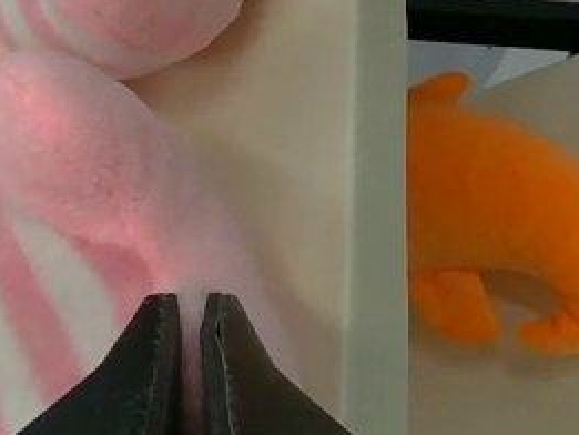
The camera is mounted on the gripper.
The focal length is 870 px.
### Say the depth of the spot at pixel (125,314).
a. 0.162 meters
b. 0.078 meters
a.

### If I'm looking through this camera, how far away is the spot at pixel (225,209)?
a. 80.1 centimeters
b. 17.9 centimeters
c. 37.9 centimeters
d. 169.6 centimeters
b.

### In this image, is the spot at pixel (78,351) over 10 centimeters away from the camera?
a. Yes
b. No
a.

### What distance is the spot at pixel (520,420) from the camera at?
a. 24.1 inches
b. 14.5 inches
b.

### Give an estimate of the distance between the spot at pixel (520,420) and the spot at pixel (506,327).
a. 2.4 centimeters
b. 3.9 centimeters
b.

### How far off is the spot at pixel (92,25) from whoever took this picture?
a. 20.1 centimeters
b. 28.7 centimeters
a.

